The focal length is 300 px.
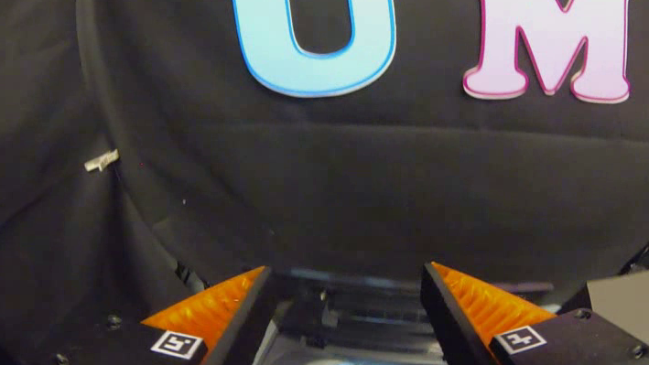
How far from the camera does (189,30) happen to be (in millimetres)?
514

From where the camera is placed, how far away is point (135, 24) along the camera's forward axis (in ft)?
1.730

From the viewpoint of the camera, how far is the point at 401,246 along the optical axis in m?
0.706

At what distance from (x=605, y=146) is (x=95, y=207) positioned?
50.35 inches

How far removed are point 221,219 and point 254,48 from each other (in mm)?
561

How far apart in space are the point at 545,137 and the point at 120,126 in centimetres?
103.2

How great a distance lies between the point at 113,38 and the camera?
1.842 ft

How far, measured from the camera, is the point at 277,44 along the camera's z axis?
1.615 feet

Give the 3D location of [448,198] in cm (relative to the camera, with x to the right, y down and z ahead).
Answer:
(25.3, 4.1, 58.2)

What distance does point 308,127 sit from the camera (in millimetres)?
577

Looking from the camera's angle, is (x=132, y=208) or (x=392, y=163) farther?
(x=132, y=208)

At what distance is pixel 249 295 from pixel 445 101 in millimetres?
480

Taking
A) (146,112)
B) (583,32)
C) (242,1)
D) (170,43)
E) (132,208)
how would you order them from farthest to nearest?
(132,208), (146,112), (170,43), (242,1), (583,32)

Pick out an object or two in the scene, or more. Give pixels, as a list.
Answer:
- raised lid (361,315)

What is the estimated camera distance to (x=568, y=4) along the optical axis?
0.280 metres

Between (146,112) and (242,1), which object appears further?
(146,112)

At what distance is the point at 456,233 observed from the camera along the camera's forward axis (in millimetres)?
632

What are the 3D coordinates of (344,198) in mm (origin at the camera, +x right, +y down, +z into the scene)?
(44, 42, 660)
